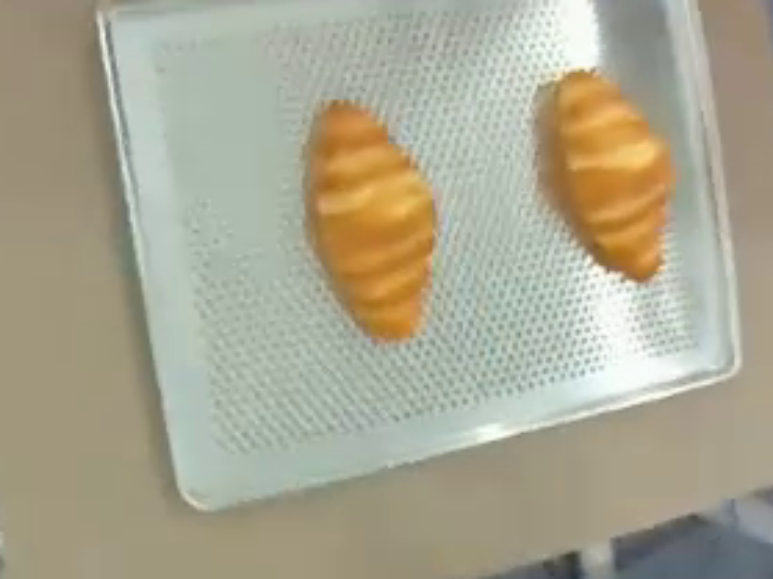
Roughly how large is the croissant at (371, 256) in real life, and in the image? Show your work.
Actual span ≈ 12.9 cm
Opposite edges: (371, 117), (371, 336)
Span in pixels = 336 - 117 = 219 px
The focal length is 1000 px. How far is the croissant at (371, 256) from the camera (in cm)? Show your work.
Depth = focal length × actual span / span in pixels = 1000 × 12.9 / 219 = 58.9 cm
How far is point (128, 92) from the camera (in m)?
0.567
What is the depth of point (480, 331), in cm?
63.5
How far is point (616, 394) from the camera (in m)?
0.663
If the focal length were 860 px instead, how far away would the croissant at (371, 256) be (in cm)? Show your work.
Depth = focal length × actual span / span in pixels = 860 × 12.9 / 219 = 50.7 cm
